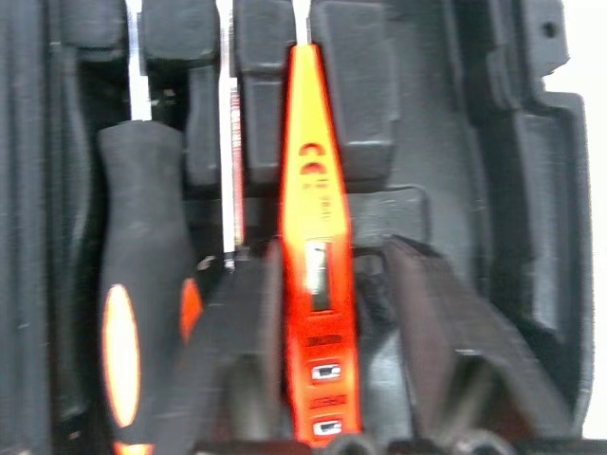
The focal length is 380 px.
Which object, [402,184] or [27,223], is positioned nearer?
[27,223]

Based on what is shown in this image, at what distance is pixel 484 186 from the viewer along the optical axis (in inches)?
4.82

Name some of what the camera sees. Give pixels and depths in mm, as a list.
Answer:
- slim orange tester screwdriver (313, 285): 95 mm

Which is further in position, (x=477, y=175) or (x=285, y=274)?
(x=477, y=175)

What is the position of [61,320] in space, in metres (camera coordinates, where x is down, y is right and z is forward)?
(0.022, -0.056, 0.086)

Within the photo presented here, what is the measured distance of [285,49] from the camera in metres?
0.100

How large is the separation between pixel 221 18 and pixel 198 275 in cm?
6.8

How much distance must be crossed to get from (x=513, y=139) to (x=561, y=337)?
0.195 feet

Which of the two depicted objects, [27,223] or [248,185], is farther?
[248,185]

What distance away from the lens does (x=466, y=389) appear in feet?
0.211

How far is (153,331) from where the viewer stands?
87 millimetres

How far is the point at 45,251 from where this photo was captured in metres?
0.083

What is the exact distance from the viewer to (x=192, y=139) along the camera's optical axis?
0.322 ft

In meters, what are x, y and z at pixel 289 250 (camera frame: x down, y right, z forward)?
(0.006, -0.004, 0.095)

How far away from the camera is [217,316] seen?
0.233 ft

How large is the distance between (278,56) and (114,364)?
8.6 cm

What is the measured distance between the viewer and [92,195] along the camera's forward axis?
0.297 feet

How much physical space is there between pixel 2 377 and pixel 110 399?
0.074ft
